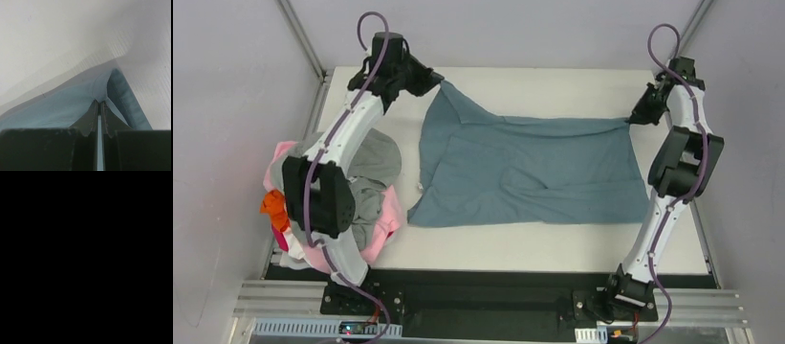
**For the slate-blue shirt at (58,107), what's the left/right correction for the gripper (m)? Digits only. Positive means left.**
+0.074

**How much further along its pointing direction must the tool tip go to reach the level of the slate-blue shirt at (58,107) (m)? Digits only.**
0.046

